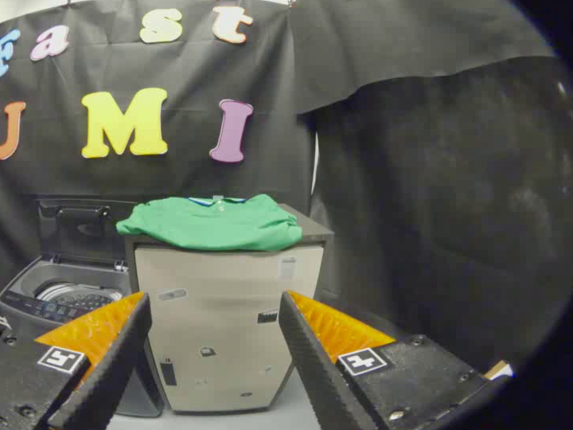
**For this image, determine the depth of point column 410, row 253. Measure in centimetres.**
That's 68.3 cm.

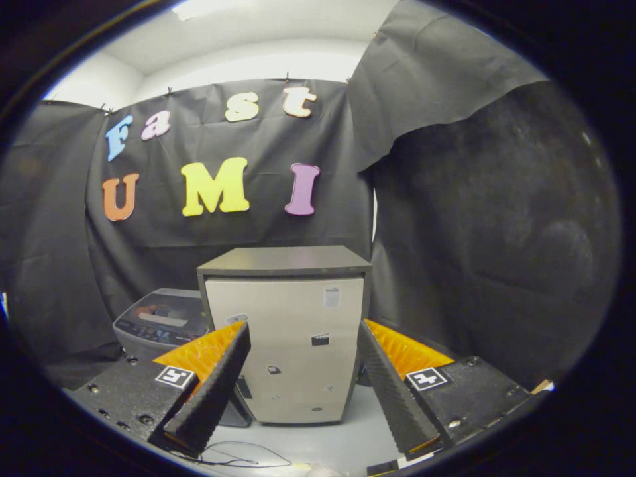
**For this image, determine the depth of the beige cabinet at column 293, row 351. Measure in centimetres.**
That's 45.3 cm.

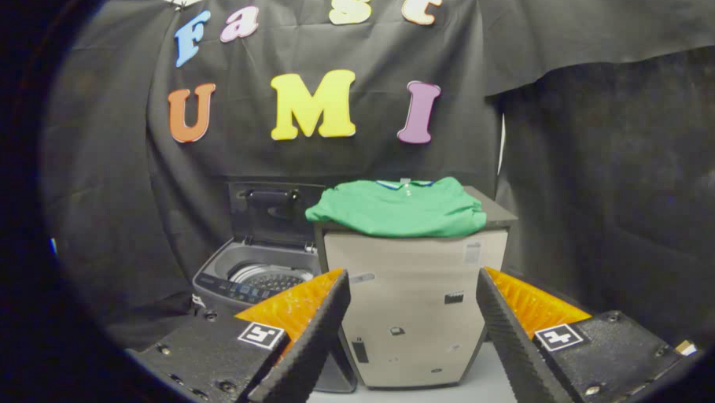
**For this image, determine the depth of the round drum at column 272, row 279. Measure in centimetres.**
That's 73.3 cm.

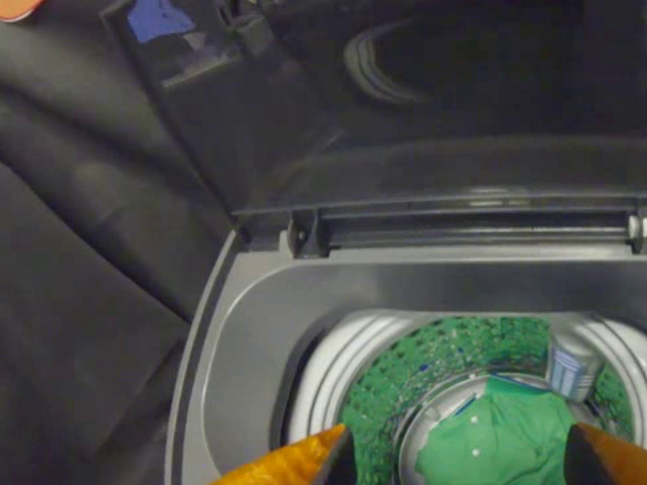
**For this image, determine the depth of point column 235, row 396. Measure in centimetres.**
That's 25.5 cm.

